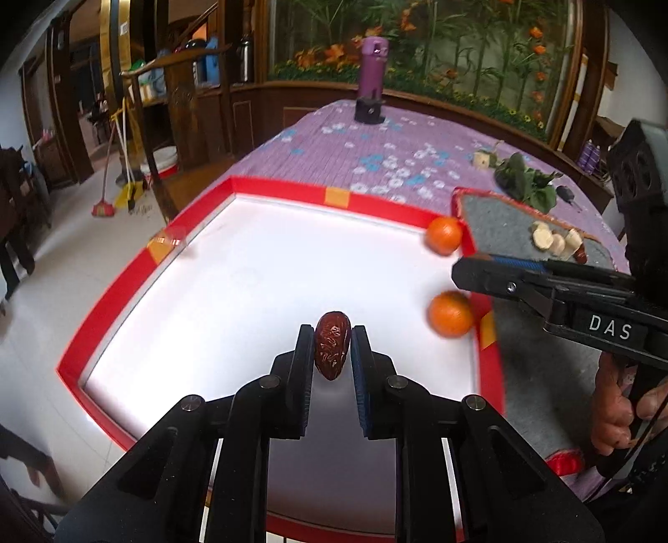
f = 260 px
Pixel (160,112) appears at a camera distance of 54.0 inches.
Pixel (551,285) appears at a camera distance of 3.2 inches.
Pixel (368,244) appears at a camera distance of 9.2 inches.
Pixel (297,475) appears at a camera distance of 4.1 inches.
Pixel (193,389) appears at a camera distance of 5.1 inches.
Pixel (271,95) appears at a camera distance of 47.7 inches.
